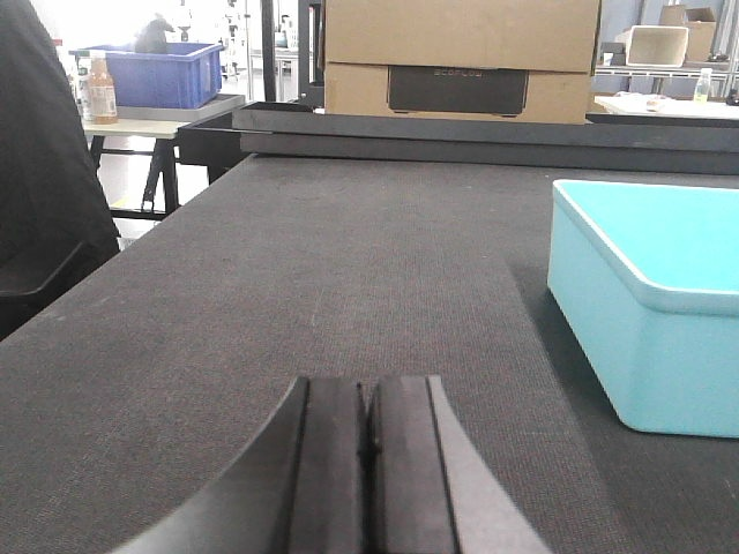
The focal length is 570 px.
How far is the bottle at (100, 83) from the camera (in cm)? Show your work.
True size ≈ 18.0 cm
Edge pixels: (97, 51), (105, 122)
Apparent size = √((105 − 97)² + (122 − 51)²) = 71 px
Distance from the camera = focal length × true size / apparent size = 570 × 18.0 / 71 = 144.5 cm
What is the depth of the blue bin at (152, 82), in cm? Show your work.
True size ≈ 13.7 cm
Edge pixels: (152, 54), (152, 106)
Apparent size = 106 − 54 = 52 px
Distance from the camera = focal length × true size / apparent size = 570 × 13.7 / 52 = 150.2 cm
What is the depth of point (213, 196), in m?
0.821
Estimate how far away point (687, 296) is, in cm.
30.6
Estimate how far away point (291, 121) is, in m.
1.024
